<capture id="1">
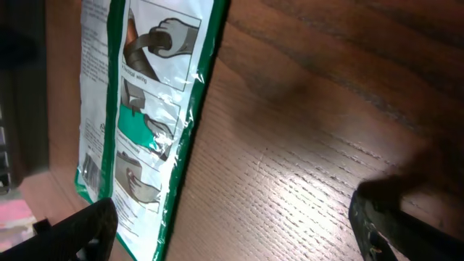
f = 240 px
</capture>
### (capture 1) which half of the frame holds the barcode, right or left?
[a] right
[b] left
[b]

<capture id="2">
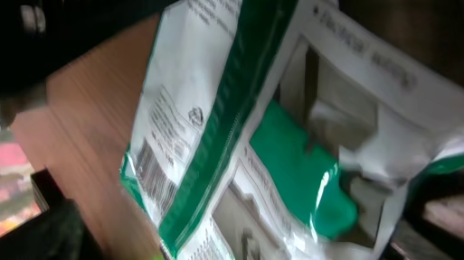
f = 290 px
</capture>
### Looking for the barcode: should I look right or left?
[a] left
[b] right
[a]

